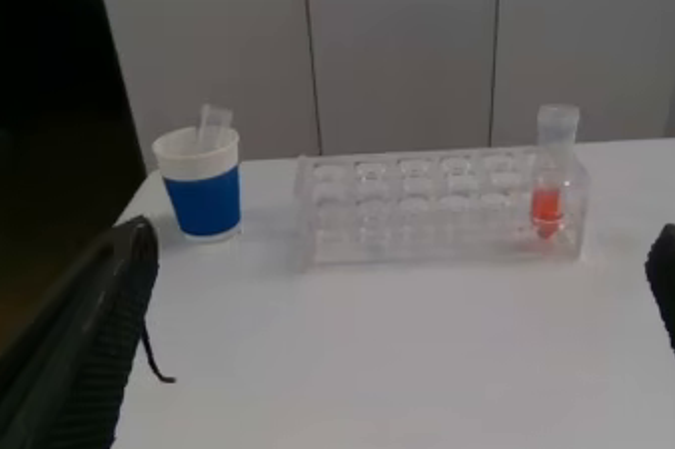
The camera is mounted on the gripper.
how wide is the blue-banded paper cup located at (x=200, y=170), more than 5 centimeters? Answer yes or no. yes
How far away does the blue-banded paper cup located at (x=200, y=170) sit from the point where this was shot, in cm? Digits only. 56.2
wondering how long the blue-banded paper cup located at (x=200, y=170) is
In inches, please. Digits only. 4.1
